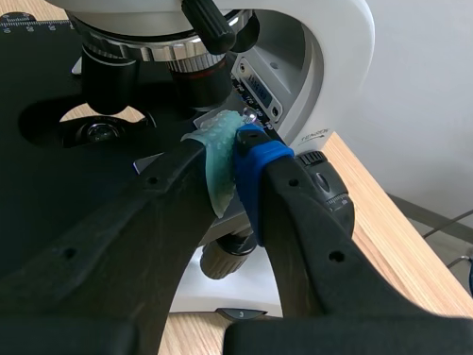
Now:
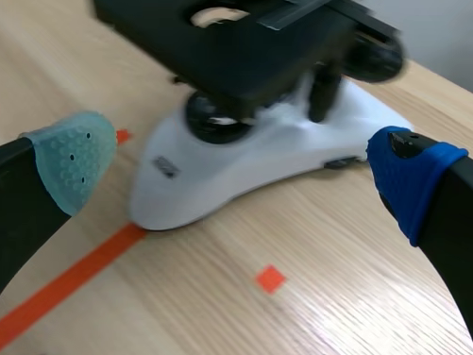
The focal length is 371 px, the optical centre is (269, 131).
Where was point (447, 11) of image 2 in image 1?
[451, 127]
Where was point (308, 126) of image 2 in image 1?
hidden
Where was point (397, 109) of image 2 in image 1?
hidden
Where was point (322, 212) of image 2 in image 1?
out of view
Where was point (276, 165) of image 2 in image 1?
hidden
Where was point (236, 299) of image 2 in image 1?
out of view
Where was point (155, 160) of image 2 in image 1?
out of view
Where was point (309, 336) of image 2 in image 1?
out of view
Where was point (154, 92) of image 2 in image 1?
hidden
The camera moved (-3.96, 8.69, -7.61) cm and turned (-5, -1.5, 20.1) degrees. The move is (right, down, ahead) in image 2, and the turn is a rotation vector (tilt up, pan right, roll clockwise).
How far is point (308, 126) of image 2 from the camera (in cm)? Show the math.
Same point in image 1: hidden, so can't triangulate
Depth ≈ 35.4 cm
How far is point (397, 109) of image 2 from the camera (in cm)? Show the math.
Same point in image 1: hidden, so can't triangulate
Depth ≈ 48.4 cm
